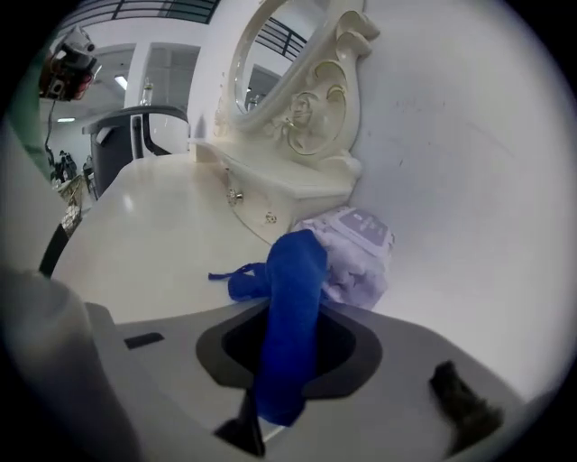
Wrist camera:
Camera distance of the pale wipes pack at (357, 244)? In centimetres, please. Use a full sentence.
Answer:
The pale wipes pack at (357, 244) lies at roughly 11.2 cm from the camera.
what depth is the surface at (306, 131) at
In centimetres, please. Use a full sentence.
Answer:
Looking through the camera, the surface at (306, 131) is about 20.3 cm away.
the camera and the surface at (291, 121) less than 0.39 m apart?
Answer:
yes
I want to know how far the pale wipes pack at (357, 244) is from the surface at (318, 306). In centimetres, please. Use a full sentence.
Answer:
The direct distance between the pale wipes pack at (357, 244) and the surface at (318, 306) works out to 6.2 cm.
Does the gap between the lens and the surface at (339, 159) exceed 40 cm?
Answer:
no
